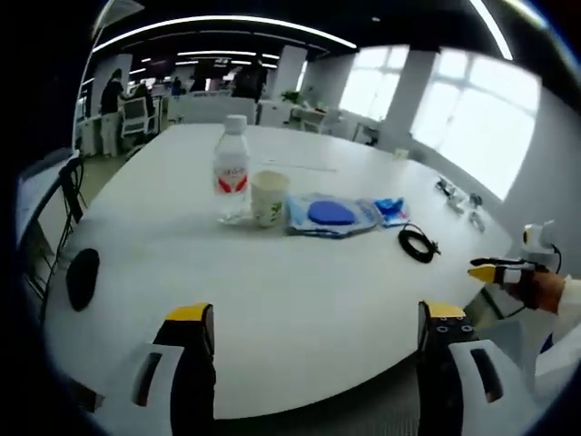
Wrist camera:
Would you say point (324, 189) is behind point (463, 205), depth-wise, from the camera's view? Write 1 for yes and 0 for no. 0
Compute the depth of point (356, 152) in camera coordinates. Point (356, 152) sits about 101.5 centimetres away.
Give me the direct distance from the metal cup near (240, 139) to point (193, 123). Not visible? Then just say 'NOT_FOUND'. NOT_FOUND
